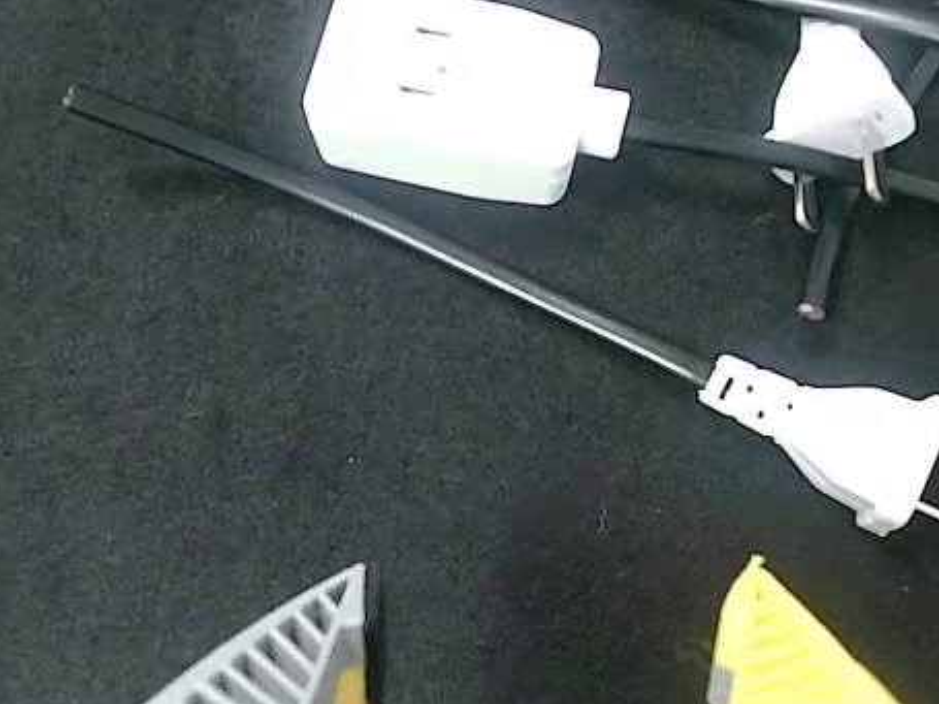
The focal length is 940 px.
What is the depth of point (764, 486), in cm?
16.8
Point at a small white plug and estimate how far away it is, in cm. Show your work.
Position in the image: (865, 444)
Edge pixels: (847, 503), (869, 388)
Span in pixels = sqrt((869 - 847)^2 + (503 - 388)^2) = 117 px
Actual span: about 2.0 cm
Depth = focal length * actual span / span in pixels = 940 * 2.0 / 117 = 16.1 cm
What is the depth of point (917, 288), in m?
0.173
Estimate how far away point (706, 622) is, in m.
0.165
